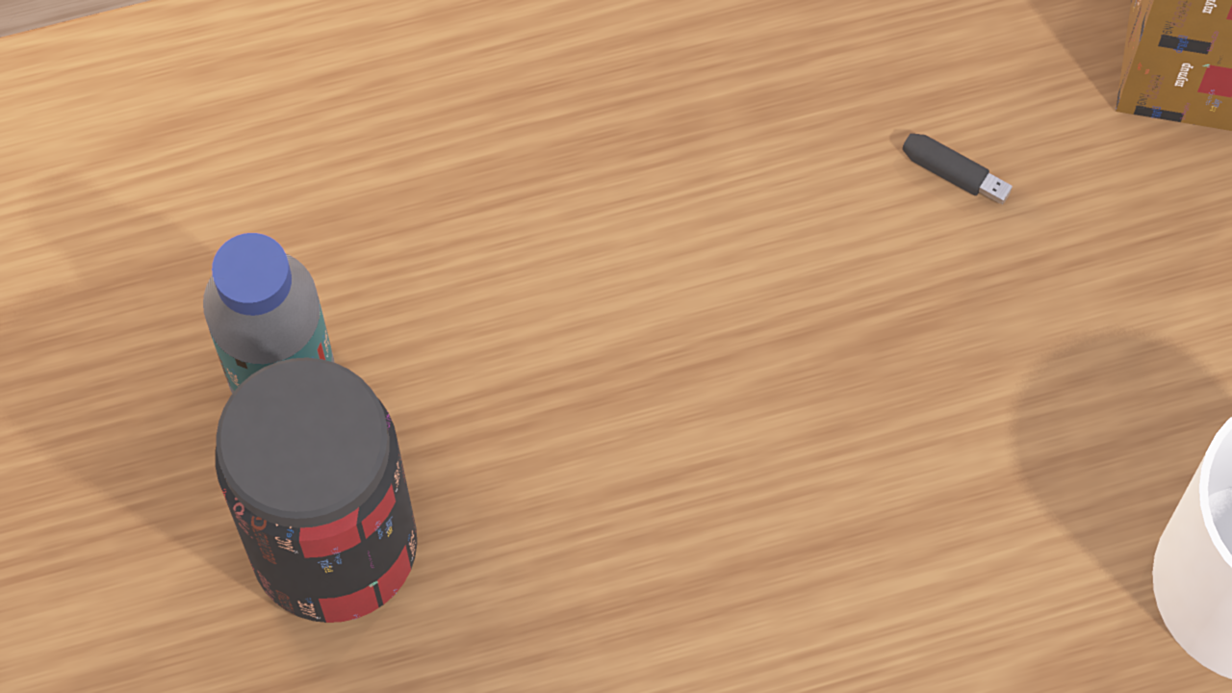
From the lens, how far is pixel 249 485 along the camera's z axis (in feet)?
3.591

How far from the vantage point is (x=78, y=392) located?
1253mm

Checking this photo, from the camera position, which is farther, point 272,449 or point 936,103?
point 936,103

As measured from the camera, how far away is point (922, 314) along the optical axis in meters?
1.265

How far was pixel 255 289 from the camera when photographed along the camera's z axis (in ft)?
3.773

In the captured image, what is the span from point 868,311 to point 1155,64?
0.161 metres

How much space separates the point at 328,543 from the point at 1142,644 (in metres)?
0.342

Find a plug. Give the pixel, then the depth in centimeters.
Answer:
[955, 167], 127.7 centimeters

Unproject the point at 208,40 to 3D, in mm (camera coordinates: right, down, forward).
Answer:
(-182, -137, 1315)

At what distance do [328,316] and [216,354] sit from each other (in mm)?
51

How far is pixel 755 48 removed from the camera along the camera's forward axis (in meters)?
1.313

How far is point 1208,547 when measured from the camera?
1.121 meters

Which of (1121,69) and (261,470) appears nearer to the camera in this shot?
(261,470)

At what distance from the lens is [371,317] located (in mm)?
1265

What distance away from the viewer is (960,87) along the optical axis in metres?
1.305

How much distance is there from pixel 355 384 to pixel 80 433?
0.189 metres

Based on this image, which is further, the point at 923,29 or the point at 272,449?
the point at 923,29

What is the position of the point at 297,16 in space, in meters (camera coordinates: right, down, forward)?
(-0.143, -0.148, 1.320)
